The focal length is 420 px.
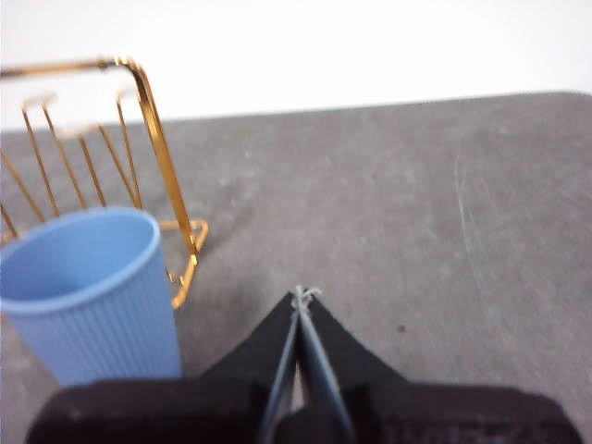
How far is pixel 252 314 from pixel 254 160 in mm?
295

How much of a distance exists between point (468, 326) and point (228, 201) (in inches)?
11.32

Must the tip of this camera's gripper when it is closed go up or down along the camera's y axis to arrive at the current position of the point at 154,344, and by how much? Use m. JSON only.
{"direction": "down", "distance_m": 0.040}

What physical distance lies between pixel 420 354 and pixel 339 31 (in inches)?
22.22

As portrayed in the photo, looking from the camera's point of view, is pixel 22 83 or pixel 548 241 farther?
pixel 22 83

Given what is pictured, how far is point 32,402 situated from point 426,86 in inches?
27.04

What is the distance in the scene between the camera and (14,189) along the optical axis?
1.796ft

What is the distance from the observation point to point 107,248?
26.1 centimetres

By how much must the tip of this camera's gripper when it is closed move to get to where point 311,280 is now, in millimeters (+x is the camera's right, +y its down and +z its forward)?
(7, 23, 206)

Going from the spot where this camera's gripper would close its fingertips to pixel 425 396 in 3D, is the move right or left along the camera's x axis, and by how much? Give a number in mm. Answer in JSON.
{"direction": "right", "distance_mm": 17}

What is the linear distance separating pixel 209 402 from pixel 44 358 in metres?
0.186

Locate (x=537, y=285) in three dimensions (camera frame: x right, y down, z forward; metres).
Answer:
(0.175, 0.048, 0.314)

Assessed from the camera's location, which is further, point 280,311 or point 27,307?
point 27,307

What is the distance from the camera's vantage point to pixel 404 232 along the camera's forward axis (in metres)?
0.387

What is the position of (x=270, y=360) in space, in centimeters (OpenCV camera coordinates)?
(-0.7, 2.9, 8.6)

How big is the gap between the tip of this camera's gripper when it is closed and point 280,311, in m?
0.024

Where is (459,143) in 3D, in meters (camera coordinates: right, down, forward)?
(0.207, -0.102, 0.555)

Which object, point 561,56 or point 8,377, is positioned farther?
point 561,56

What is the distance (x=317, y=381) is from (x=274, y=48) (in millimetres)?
680

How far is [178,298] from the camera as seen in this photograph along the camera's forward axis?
333 millimetres

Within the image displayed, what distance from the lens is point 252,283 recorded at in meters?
0.342

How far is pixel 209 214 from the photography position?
44.9 centimetres

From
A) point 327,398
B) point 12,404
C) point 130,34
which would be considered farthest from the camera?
point 130,34

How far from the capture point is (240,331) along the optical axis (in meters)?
0.298

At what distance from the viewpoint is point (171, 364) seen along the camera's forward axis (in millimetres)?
244

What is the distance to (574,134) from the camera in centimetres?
54.9

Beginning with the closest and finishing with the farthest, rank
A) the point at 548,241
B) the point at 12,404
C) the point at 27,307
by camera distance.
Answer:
the point at 27,307 < the point at 12,404 < the point at 548,241
